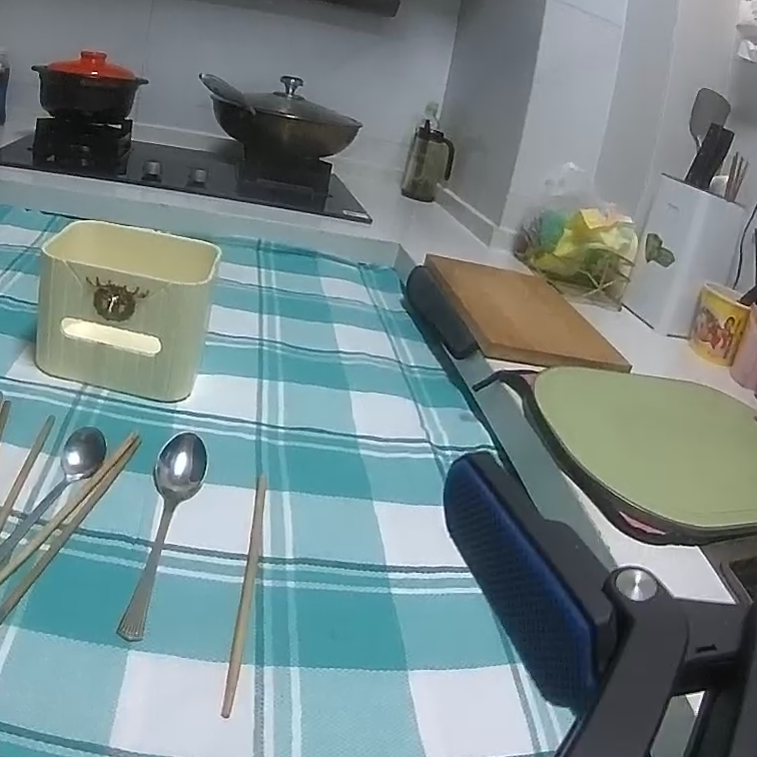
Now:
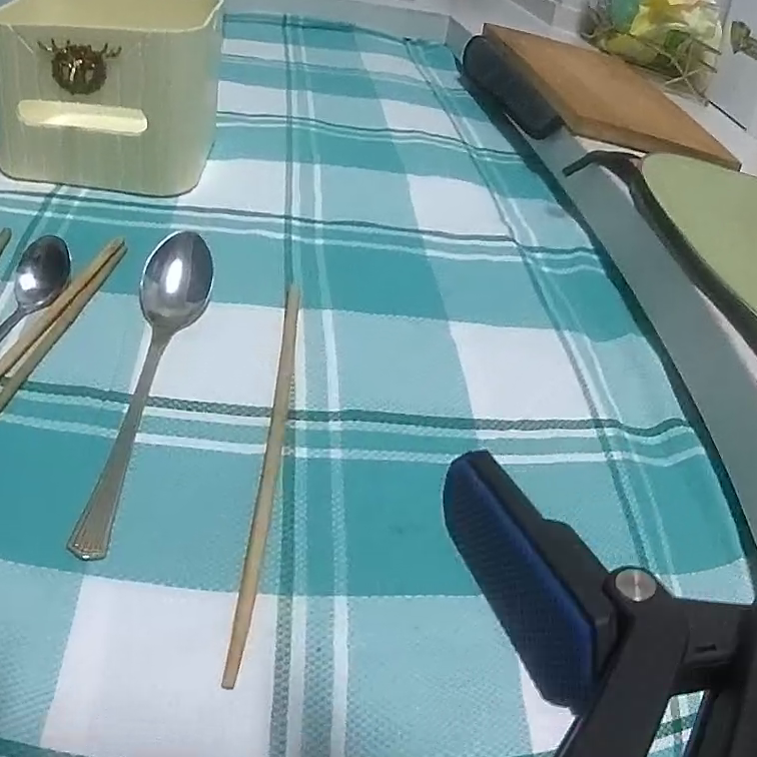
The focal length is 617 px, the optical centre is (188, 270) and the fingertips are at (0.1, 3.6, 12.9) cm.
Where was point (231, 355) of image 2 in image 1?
[219, 518]
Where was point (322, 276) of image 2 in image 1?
[283, 468]
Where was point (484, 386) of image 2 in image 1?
[395, 544]
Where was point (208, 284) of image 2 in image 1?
[203, 470]
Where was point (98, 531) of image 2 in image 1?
[136, 623]
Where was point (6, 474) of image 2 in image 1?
[69, 587]
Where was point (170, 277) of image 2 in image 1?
[178, 464]
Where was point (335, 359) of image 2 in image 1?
[291, 524]
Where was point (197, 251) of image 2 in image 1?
[197, 447]
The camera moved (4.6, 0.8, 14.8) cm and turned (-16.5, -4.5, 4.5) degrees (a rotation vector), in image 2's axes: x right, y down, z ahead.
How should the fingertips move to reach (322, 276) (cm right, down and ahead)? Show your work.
In image 1: (283, 468)
Lens distortion: too large to triangulate
Estimated depth ≈ 37.5 cm
Right of the camera ≈ 8.3 cm
Down from the camera ≈ 0.4 cm
From the fingertips = (right, down, depth) − fingertips = (8.3, 0.4, 37.5) − (0.1, 3.6, 12.9) = (8.2, -3.2, 24.6) cm
Is that point where the fingertips would close? no
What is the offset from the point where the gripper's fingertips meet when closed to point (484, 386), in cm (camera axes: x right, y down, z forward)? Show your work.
In image 1: (395, 544)
Lens distortion: too large to triangulate
Estimated depth ≈ 30.2 cm
Right of the camera ≈ 16.0 cm
Down from the camera ≈ 6.3 cm
From the fingertips = (right, down, depth) − fingertips = (16.0, 6.3, 30.2) − (0.1, 3.6, 12.9) = (15.9, 2.7, 17.3) cm
Is that point where the fingertips would close? no
